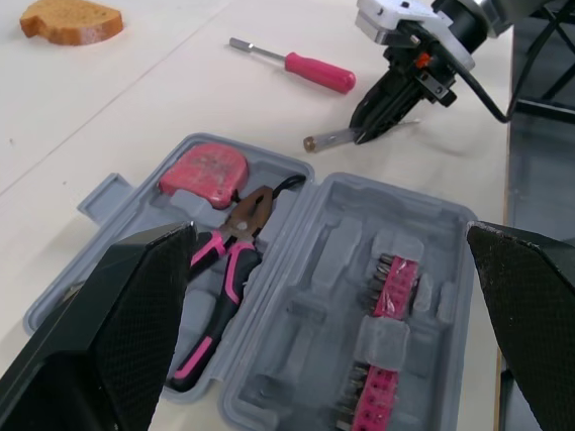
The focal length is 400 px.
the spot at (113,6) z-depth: 55.6 centimetres
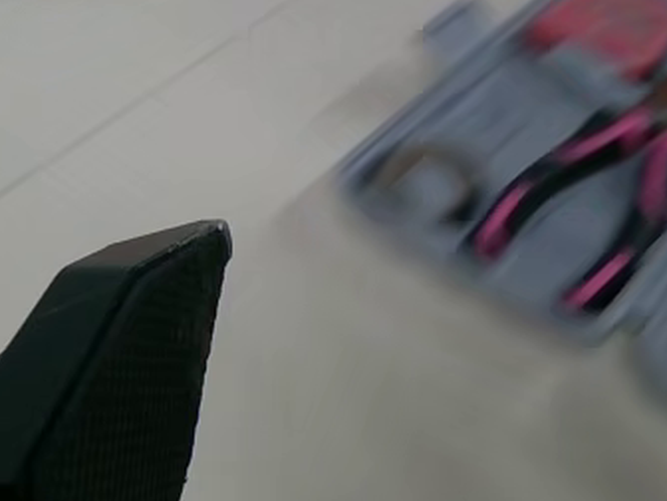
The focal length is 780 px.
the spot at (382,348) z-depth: 26.5 centimetres
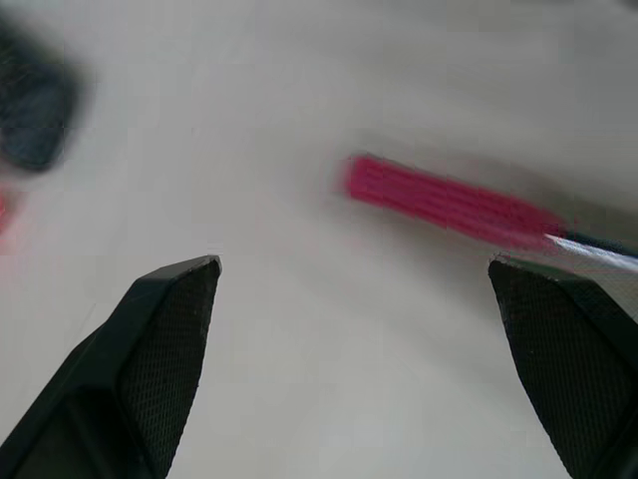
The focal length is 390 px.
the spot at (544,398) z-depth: 7.7 centimetres
